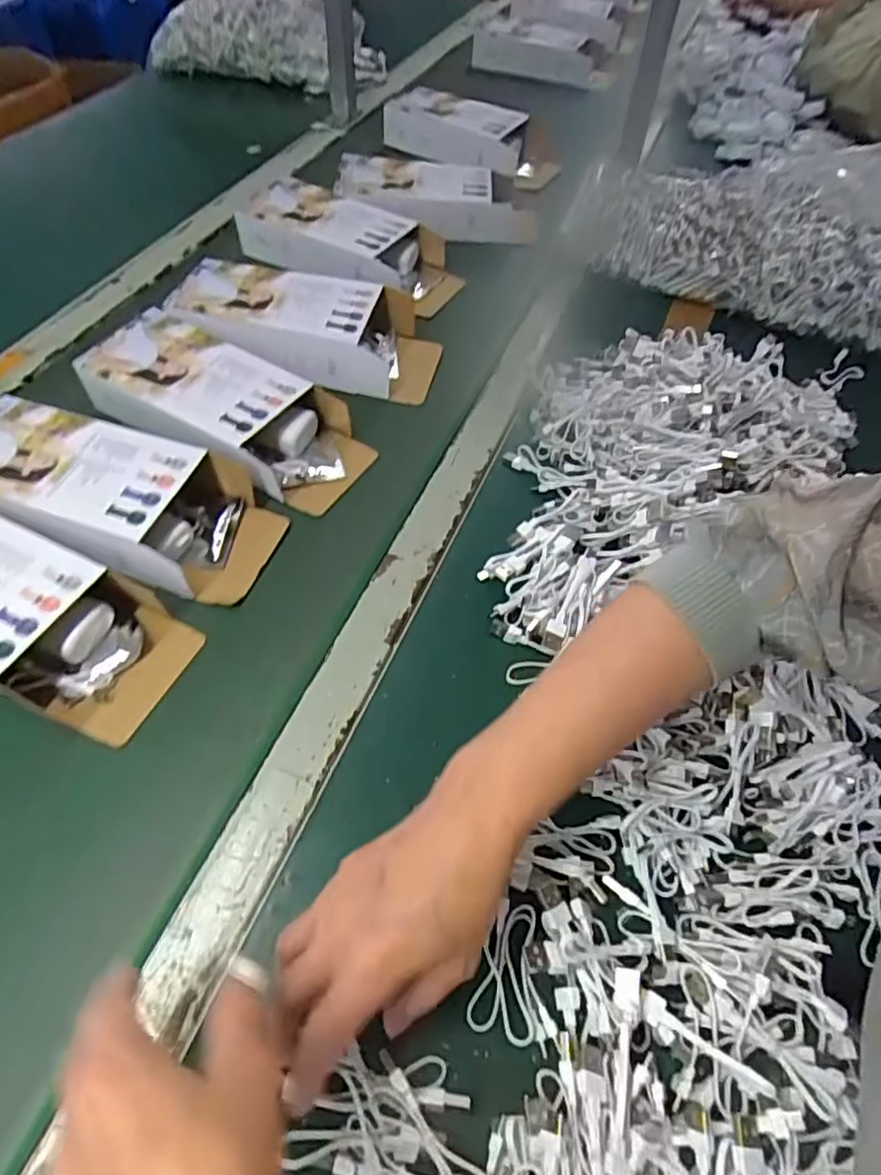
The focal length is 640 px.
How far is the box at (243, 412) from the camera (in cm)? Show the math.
Endpoints: (97, 344), (361, 476)
Physical size ≈ 26.0 cm
Apparent size = √((361 − 97)² + (476 − 344)²) = 295 px
Distance from the camera = focal length × physical size ÷ apparent size = 640 × 26.0 ÷ 295 = 56.4 cm
